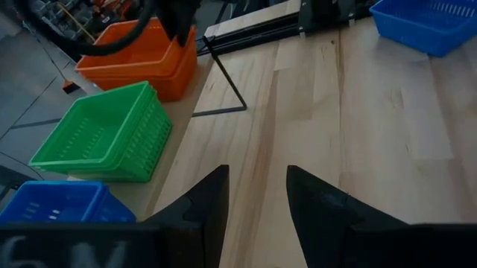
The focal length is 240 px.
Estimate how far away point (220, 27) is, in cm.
80.4
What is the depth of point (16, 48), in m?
3.802
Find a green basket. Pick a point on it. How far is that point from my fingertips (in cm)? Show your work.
Where the fingertips would meet: at (262, 178), depth ≈ 11.0 cm
Green basket: at (120, 156), depth ≈ 24.9 cm
Forward = object depth - fingertip depth = 24.9 - 11.0 = 13.9 cm
Right of the fingertips ≈ -13.4 cm
Down from the fingertips ≈ 0.2 cm
Straight-line distance = √(forward² + right² + down²) = √(13.9² + (-13.4)² + 0.2²) = 19.3 cm
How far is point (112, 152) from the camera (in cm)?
24.0
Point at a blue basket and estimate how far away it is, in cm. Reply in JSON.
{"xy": [441, 23], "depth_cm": 43.5}
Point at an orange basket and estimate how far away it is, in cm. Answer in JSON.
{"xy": [156, 52], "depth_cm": 41.6}
